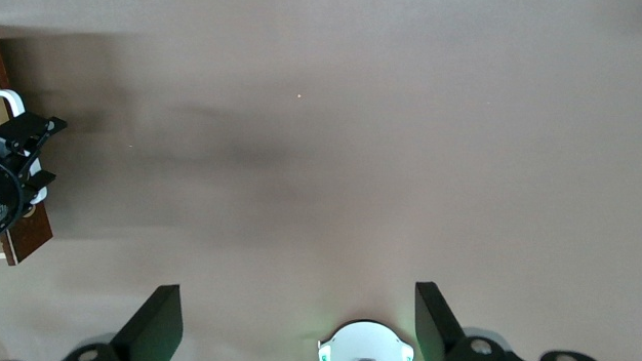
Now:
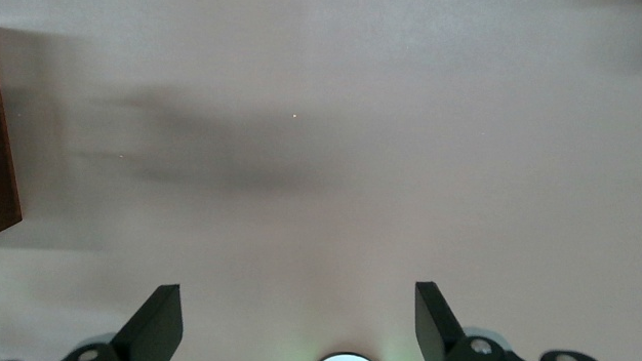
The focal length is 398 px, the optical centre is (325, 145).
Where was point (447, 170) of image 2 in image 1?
[454, 141]
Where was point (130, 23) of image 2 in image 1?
[127, 12]
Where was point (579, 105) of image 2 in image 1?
[585, 68]
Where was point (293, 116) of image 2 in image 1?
[298, 96]
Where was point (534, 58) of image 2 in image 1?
[538, 24]
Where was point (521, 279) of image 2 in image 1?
[529, 242]
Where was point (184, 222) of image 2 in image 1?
[198, 205]
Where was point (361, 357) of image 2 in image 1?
[377, 323]
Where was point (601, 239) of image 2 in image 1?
[607, 199]
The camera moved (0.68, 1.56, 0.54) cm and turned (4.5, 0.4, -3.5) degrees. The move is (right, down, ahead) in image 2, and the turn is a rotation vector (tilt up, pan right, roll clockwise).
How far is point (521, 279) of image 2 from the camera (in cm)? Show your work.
In image 1: (529, 242)
Lens distortion: small
With the camera's turn undone = (529, 242) rotated by (-4.5, -0.4, 3.5) degrees = (523, 288)
Disparity in y = 288 - 279 = 9 px, too small to triangulate
Depth ≈ 68.2 cm
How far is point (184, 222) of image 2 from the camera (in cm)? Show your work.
In image 1: (198, 205)
Lens distortion: small
With the camera's turn undone = (198, 205) rotated by (-4.5, -0.4, 3.5) degrees = (189, 229)
Disparity in y = 229 - 222 = 7 px, too small to triangulate
Depth ≈ 71.1 cm
